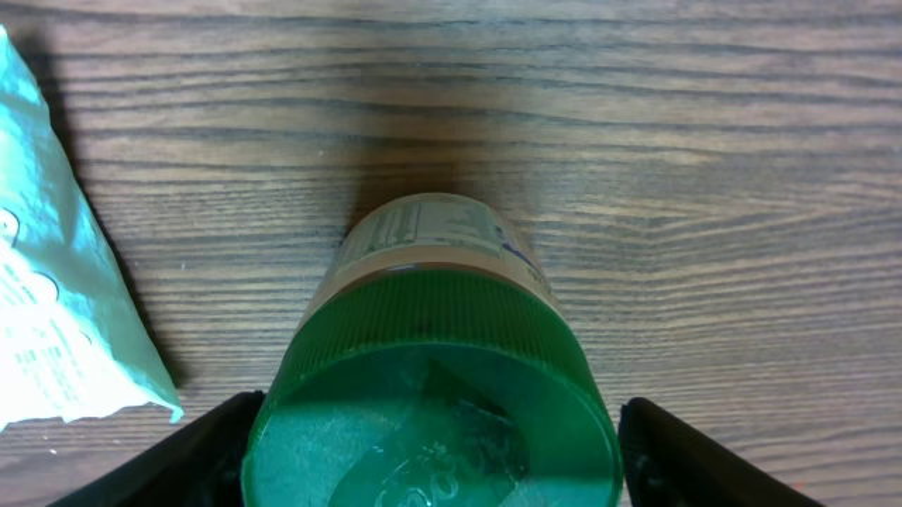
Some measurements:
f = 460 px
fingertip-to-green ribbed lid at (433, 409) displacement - Left by 0cm, up by 2cm, back by 2cm.
